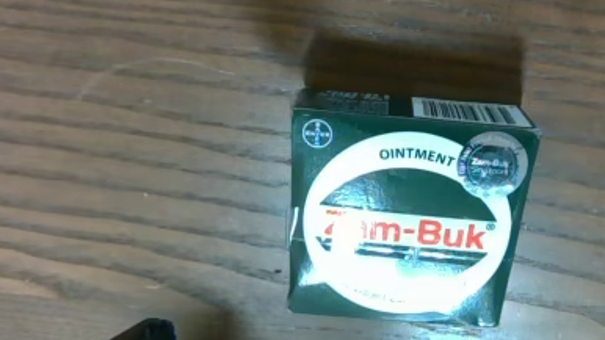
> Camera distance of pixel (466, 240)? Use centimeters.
The depth is 13.2 centimeters.
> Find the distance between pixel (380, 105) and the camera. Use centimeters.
Its depth is about 13.4 centimeters.
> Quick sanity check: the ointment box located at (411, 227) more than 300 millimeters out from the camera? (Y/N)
N
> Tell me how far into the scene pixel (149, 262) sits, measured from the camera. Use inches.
7.5 inches.
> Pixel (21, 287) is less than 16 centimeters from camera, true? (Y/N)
N
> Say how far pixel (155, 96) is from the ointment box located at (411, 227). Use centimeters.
It comes to 8.8 centimeters.
